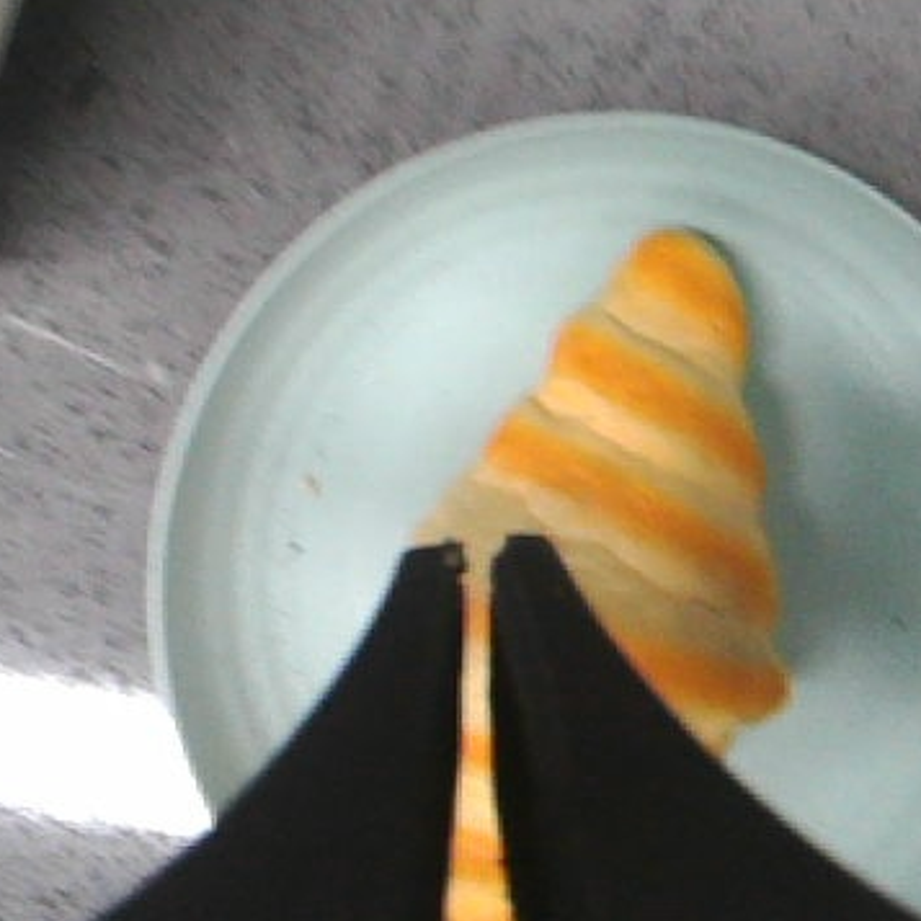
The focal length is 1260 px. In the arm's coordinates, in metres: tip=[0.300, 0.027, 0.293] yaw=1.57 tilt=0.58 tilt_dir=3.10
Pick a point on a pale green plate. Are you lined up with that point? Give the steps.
Pale green plate: at (326, 475)
Where the gripper would land: (472, 600)
Error right in the picture ≈ -0.033 m
Error up in the picture ≈ 0.029 m
Picture right, in the arm's axes = (cos(yaw), sin(yaw)) = (cos(1.57), sin(1.57)) = (0.001, 1.000)
Picture up, in the arm's axes = (-sin(yaw), cos(yaw)) = (-1.000, 0.001)
Move = error right × picture right + error up × picture up = -0.033 × (0.001, 1.000) + 0.029 × (-1.000, 0.001) = (-0.029, -0.033) m
Target = tip + move = (0.300, 0.027) + (-0.029, -0.033) = (0.271, -0.006) m
Length of the move = √((-0.029)² + (-0.033)²) = 0.044 m
Lined up (within 0.02 m)? 0.044 ≥ 0.02, so no
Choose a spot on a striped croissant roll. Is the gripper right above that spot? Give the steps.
Striped croissant roll: at (643, 475)
Where the gripper would land: (472, 600)
Error right in the picture ≈ 0.036 m
Error up in the picture ≈ 0.024 m
Picture right, in the arm's axes = (cos(yaw), sin(yaw)) = (cos(1.57), sin(1.57)) = (0.001, 1.000)
Picture up, in the arm's axes = (-sin(yaw), cos(yaw)) = (-1.000, 0.001)
Move = error right × picture right + error up × picture up = 0.036 × (0.001, 1.000) + 0.024 × (-1.000, 0.001) = (-0.024, 0.036) m
Target = tip + move = (0.300, 0.027) + (-0.024, 0.036) = (0.276, 0.063) m
Length of the move = √((-0.024)² + 0.036²) = 0.043 m
Lined up (within 0.02 m)? 0.043 ≥ 0.02, so no
